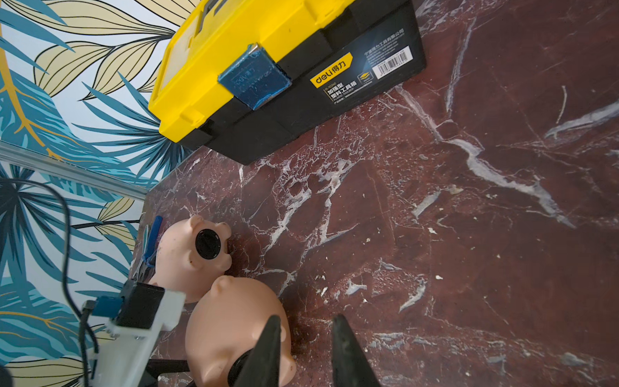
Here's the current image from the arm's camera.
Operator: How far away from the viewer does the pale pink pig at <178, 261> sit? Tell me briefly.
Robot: Roughly 32.4 cm from the viewpoint.
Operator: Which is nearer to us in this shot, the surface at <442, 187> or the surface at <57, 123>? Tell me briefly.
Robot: Closer: the surface at <442, 187>
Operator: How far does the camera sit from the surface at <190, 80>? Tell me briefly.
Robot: The surface at <190, 80> sits about 27.4 cm away.
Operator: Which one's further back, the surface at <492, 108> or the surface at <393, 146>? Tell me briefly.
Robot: The surface at <393, 146> is further.
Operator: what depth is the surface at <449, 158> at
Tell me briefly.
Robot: Roughly 24.5 cm.
